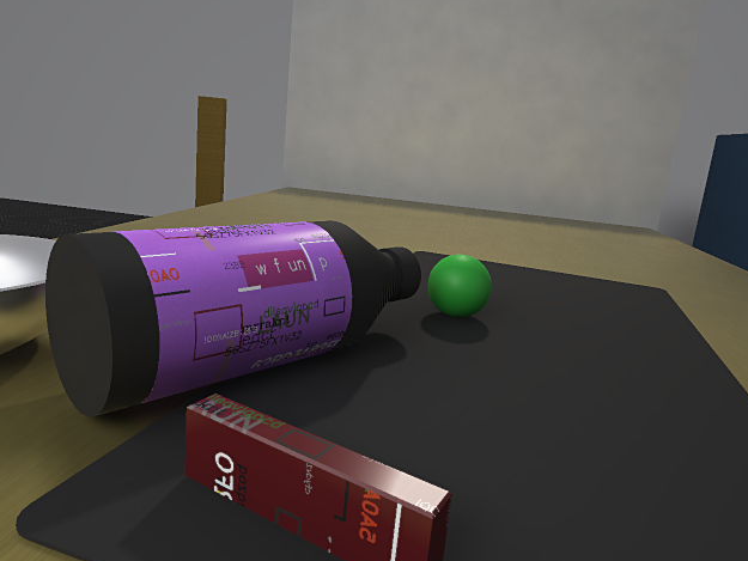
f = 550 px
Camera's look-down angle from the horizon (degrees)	14
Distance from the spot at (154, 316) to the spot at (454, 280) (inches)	7.5
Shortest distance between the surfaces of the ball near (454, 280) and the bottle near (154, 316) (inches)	1.1
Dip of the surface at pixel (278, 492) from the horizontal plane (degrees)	90
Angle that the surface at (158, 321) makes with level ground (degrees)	76
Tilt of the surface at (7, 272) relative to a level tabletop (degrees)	57
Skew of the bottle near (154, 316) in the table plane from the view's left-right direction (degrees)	46
